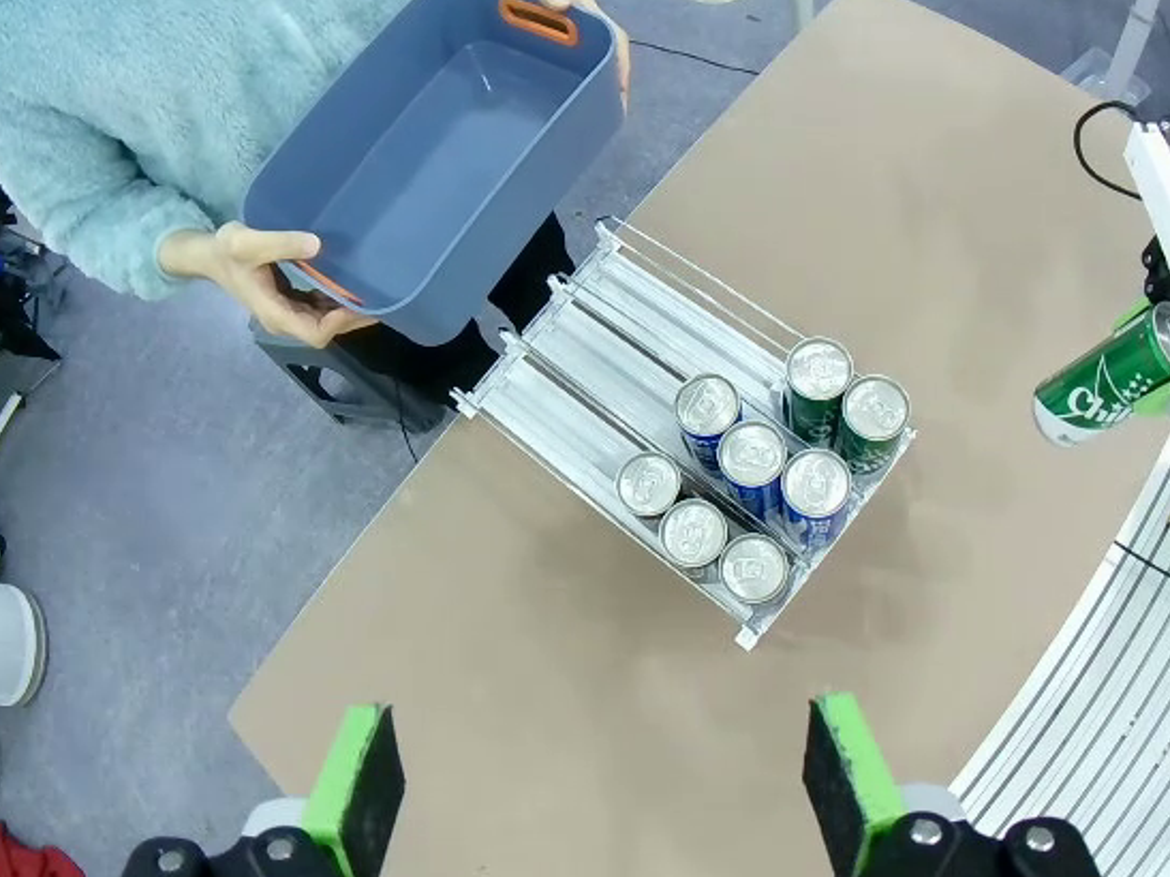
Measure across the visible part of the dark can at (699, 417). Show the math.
Physical size ≈ 4.5 cm
Edge pixels: (674, 407), (727, 429)
Size in the image = √((727 − 674)² + (429 − 407)²) = 57 px
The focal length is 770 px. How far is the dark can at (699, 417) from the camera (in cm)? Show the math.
Depth = focal length × physical size / size in the image = 770 × 4.5 / 57 = 60.8 cm
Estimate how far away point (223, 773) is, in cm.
167.4
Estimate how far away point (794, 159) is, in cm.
77.5
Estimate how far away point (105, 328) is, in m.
2.19
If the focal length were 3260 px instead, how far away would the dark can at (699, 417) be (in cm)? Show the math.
Depth = focal length × physical size / size in the image = 3260 × 4.5 / 57 = 257.4 cm
